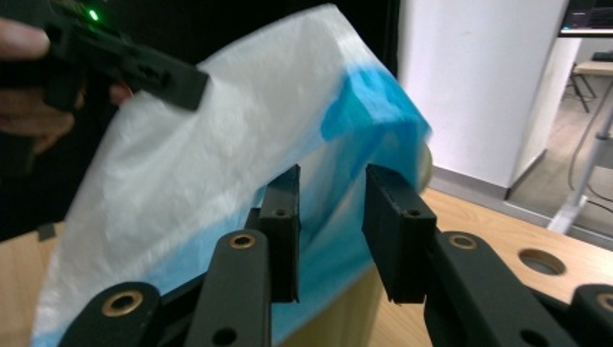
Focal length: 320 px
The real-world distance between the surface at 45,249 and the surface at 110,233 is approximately 39.7 cm.
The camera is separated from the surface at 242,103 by 15.6 cm.
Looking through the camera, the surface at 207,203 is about 15.0 cm away.
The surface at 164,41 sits 114.9 cm from the camera.
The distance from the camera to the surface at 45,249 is 43.7 cm.
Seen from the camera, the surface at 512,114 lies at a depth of 155.0 cm.
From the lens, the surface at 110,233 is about 15.4 cm away.
